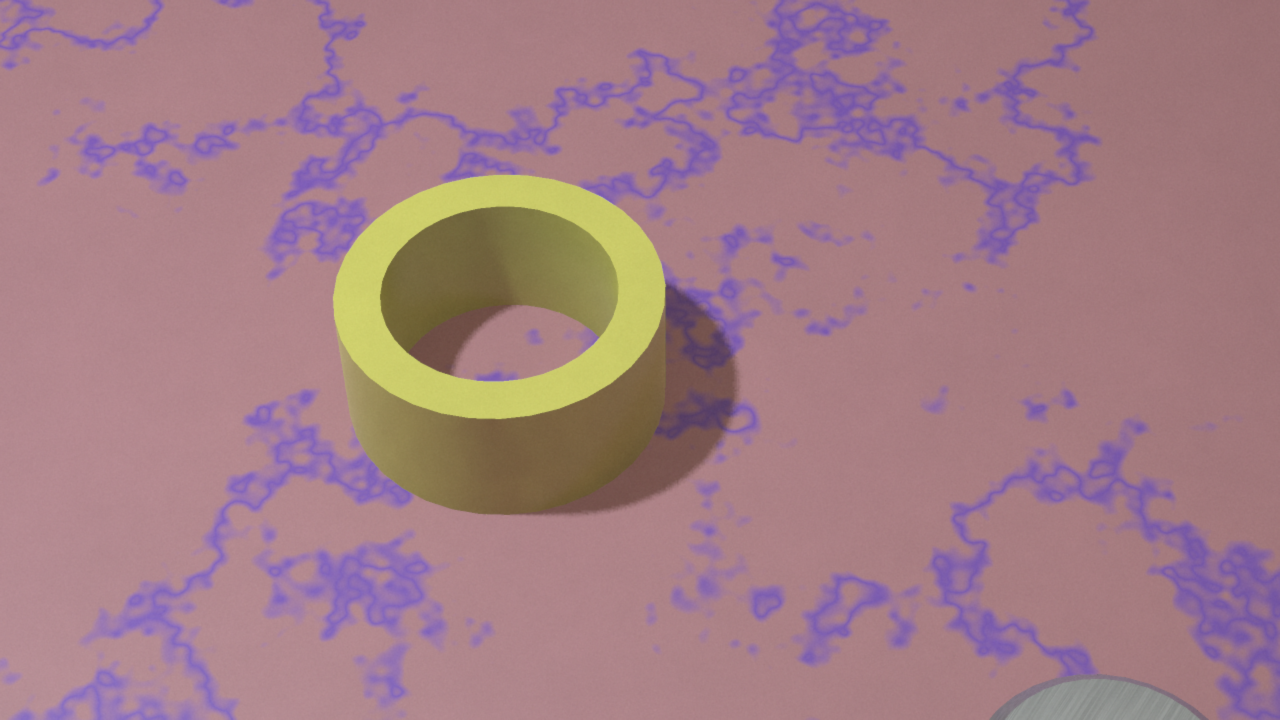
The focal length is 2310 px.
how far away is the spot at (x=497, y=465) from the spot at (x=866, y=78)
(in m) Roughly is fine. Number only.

0.24

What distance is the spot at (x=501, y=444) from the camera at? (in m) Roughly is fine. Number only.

0.71

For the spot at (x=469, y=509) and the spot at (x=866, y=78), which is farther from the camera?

spot at (x=866, y=78)

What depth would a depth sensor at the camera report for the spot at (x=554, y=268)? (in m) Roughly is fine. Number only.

0.78

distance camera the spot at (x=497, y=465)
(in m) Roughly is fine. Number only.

0.72

